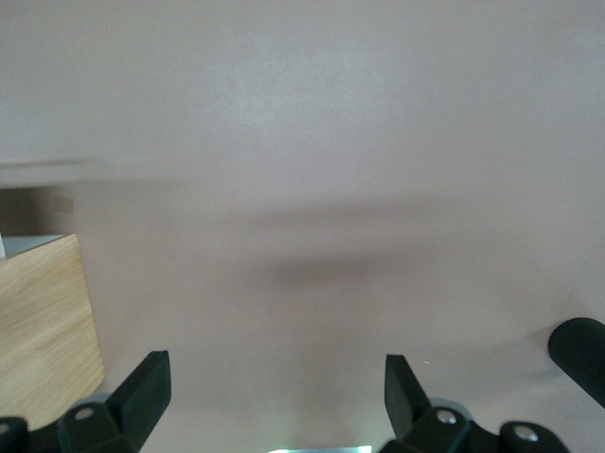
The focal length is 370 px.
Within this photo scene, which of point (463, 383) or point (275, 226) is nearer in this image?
point (275, 226)

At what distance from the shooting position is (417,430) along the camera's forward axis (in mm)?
101

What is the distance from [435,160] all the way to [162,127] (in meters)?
0.39

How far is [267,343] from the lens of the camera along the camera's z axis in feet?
1.96

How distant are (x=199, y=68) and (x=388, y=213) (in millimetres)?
335

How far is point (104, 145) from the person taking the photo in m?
0.53

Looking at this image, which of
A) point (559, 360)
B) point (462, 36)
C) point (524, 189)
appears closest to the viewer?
point (462, 36)

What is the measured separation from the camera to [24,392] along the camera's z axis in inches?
17.71

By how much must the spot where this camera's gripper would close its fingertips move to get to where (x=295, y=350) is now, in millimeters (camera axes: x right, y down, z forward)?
(-5, 141, 435)

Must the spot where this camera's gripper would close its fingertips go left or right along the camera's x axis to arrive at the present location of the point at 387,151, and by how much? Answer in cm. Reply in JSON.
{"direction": "right", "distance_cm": 12.8}

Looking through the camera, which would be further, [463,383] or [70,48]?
[463,383]

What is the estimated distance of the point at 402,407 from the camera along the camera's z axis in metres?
0.12

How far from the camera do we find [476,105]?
19.81 inches

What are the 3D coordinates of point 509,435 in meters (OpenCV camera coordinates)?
(0.053, 0.054, 0.095)

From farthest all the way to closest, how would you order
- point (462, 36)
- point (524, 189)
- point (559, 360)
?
1. point (559, 360)
2. point (524, 189)
3. point (462, 36)

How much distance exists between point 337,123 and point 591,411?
0.64 metres

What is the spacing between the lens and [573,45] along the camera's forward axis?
1.586 ft

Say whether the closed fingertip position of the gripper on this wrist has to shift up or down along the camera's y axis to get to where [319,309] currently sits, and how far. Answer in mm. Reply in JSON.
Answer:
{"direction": "down", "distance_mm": 69}

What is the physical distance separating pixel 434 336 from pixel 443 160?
279 millimetres

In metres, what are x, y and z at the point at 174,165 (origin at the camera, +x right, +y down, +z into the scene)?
(-0.190, -0.091, 0.531)

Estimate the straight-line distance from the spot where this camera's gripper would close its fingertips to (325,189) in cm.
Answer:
39.1

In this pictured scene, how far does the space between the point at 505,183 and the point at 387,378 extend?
480mm

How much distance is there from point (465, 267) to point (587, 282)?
0.632 ft

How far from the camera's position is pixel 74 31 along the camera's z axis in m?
0.49

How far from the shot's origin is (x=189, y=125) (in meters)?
0.52

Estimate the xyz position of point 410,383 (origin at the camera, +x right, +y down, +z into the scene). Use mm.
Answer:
(36, 52, 122)
